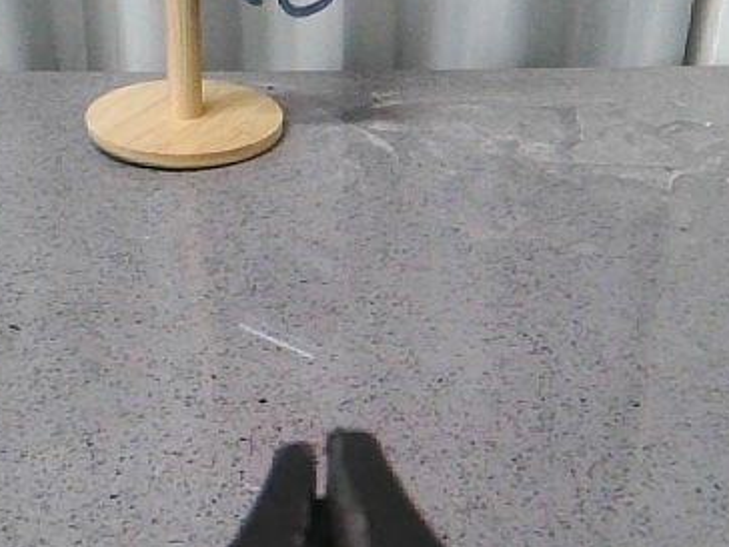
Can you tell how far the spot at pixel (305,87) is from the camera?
70.9 centimetres
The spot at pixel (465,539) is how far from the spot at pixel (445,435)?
5.2 centimetres
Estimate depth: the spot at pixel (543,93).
70.4 centimetres
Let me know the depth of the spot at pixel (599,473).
35.0 centimetres
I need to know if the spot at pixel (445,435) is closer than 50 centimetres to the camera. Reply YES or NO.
YES
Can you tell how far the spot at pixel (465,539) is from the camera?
32.2 centimetres
